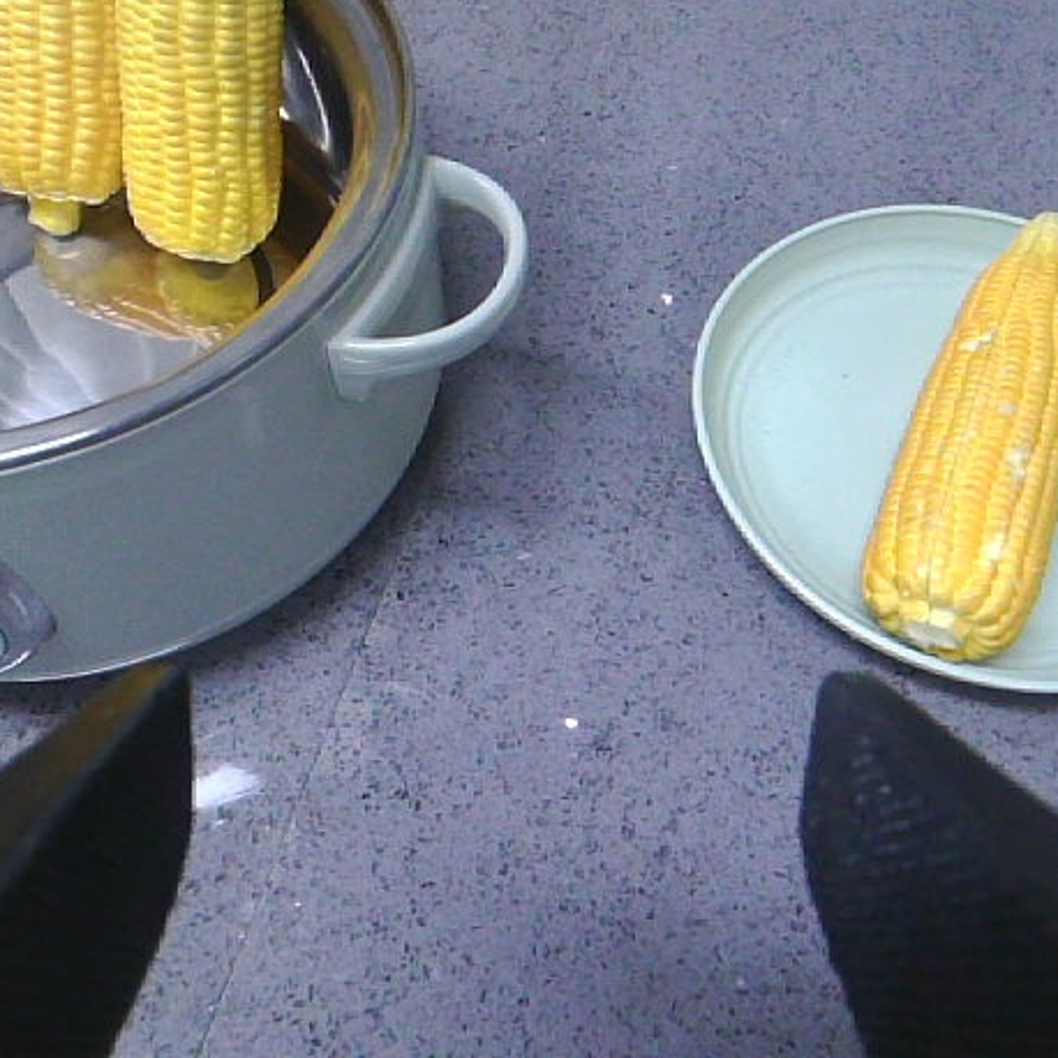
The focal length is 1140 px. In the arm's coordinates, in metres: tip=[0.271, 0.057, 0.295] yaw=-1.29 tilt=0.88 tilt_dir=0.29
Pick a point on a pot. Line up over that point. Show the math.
Pot: pixel (31, 490)
Going straight down, the gripper lands at: (502, 982)
Gap right in the image ≈ -0.108 m
Gap up in the image ≈ 0.091 m
Image right, in the arm's axes = (cos(yaw), sin(yaw)) = (cos(-1.29), sin(-1.29)) = (0.277, -0.961)
Image up, in the arm's axes = (-sin(yaw), cos(yaw)) = (0.961, 0.277)
Move = gap right * image right + gap up * image up = -0.108 * (0.277, -0.961) + 0.091 * (0.961, 0.277) = (0.058, 0.129) m
Goal = tip + move = (0.271, 0.057) + (0.058, 0.129) = (0.329, 0.186) m
Length of the move = sqrt(0.058^2 + 0.129^2) = 0.141 m
Lined up before the move (within 0.02 m)? 0.141 >= 0.02, so no
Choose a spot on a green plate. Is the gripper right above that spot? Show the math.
Green plate: pixel (821, 340)
Going straight down, the gripper lands at: (502, 982)
Gap right in the image ≈ 0.118 m
Gap up in the image ≈ 0.223 m
Image right, in the arm's axes = (cos(yaw), sin(yaw)) = (cos(-1.29), sin(-1.29)) = (0.277, -0.961)
Image up, in the arm's axes = (-sin(yaw), cos(yaw)) = (0.961, 0.277)
Move = gap right * image right + gap up * image up = 0.118 * (0.277, -0.961) + 0.223 * (0.961, 0.277) = (0.247, -0.052) m
Goal = tip + move = (0.271, 0.057) + (0.247, -0.052) = (0.518, 0.005) m
Length of the move = sqrt(0.247^2 + (-0.052)^2) = 0.252 m
Lined up (within 0.02 m)? 0.252 >= 0.02, so no
